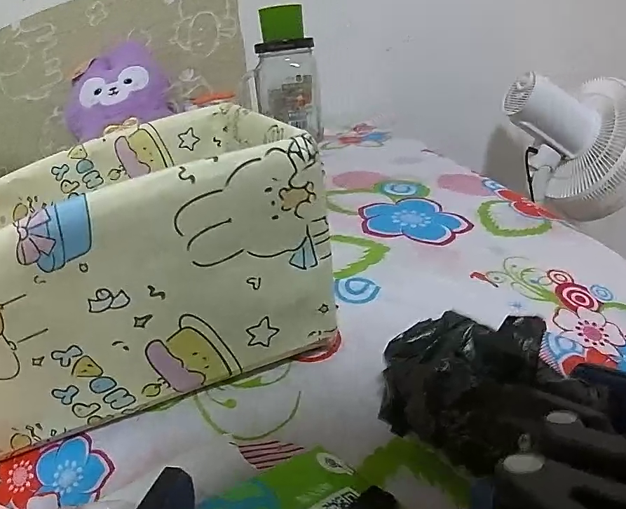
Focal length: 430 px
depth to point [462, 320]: 15.4 centimeters.
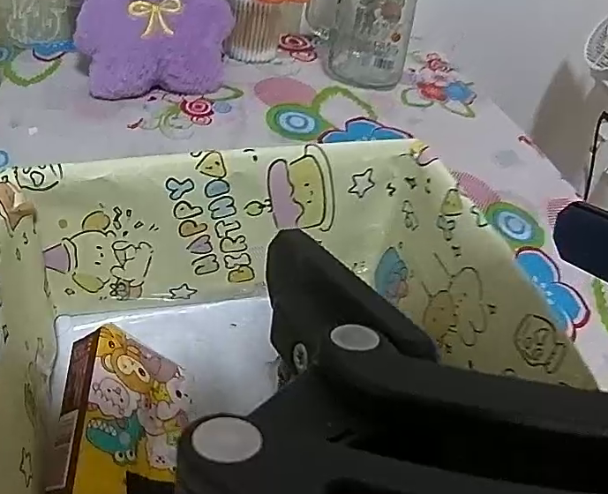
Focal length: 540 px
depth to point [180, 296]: 25.6 centimeters.
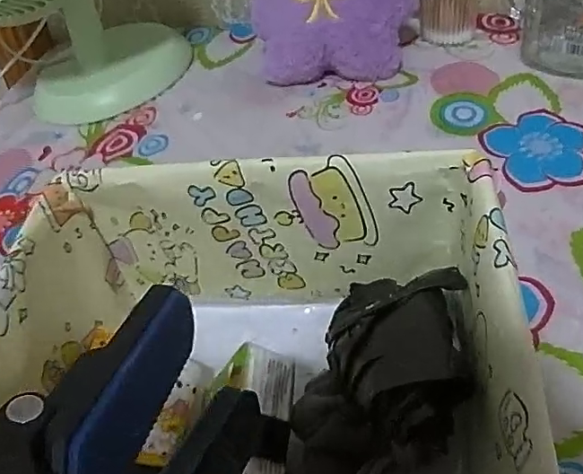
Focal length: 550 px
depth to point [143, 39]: 51.9 centimeters.
